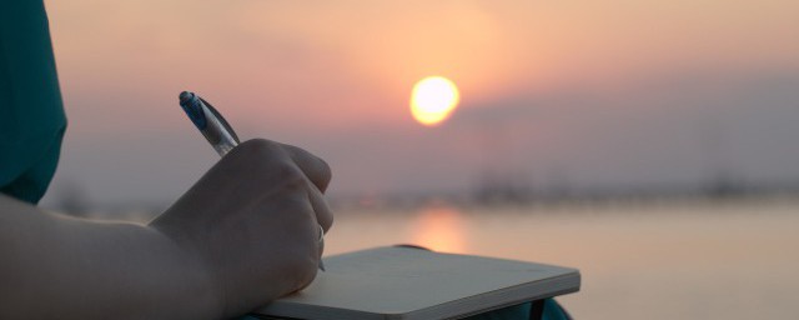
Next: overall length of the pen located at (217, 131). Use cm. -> Approx. 13.3 cm.
